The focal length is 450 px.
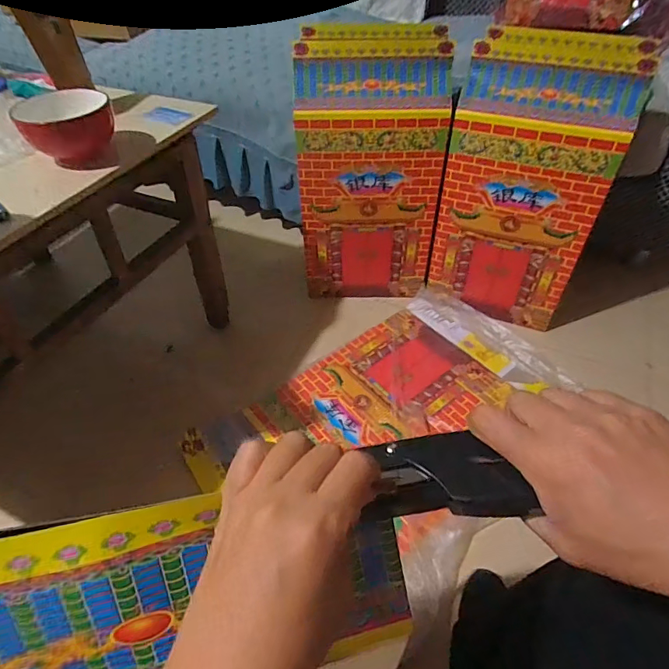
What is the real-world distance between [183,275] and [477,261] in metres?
0.700

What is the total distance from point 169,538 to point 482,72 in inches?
37.23

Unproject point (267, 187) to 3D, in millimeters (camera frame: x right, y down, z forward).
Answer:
(-199, -439, 1352)

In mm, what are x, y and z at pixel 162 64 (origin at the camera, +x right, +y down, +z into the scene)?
(-496, -777, 1302)

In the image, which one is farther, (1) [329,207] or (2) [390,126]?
(1) [329,207]

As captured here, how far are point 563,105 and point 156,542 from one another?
0.958 metres

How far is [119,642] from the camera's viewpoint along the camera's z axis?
253 mm

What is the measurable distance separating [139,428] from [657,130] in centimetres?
130.9

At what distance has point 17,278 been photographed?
133.2 cm

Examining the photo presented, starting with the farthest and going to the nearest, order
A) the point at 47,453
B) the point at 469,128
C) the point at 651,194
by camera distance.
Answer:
the point at 651,194, the point at 469,128, the point at 47,453

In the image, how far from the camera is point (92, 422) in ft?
2.784

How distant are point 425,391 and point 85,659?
2.796 feet

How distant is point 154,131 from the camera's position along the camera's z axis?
0.769m

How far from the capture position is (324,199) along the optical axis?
1033 millimetres

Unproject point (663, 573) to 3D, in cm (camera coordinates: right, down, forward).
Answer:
(15.4, 11.2, 21.2)

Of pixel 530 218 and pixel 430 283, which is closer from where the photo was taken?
pixel 530 218

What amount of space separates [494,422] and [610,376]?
43.02 inches

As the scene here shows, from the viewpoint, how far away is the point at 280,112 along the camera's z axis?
3.925ft

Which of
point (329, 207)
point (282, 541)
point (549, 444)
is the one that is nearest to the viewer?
point (282, 541)

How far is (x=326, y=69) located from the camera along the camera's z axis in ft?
2.911

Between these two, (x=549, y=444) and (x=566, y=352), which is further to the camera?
(x=566, y=352)

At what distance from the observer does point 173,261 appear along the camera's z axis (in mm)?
1049

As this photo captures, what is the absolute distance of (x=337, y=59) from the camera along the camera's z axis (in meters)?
0.882
